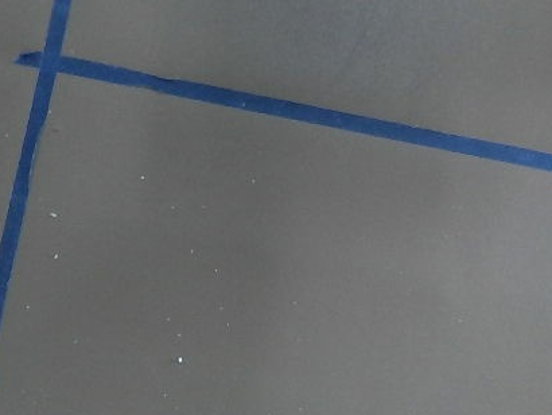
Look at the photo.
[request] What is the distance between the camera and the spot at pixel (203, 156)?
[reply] It's roughly 362 mm from the lens.
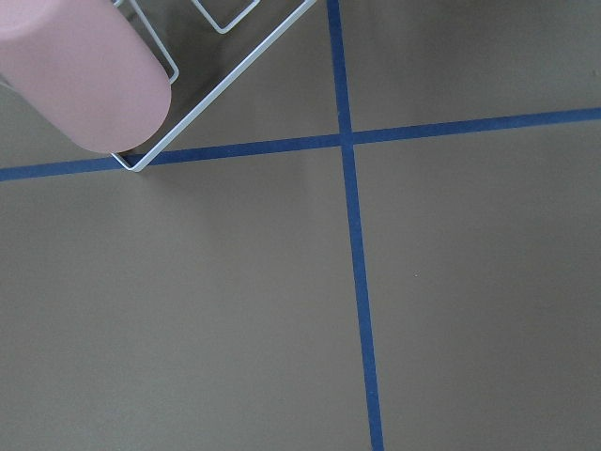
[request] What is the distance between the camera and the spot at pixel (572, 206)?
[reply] It's roughly 352 mm from the lens.
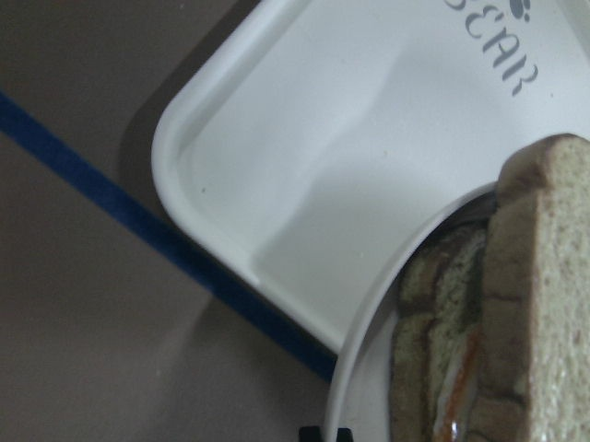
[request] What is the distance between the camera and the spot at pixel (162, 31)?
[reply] It's roughly 164 mm from the lens.
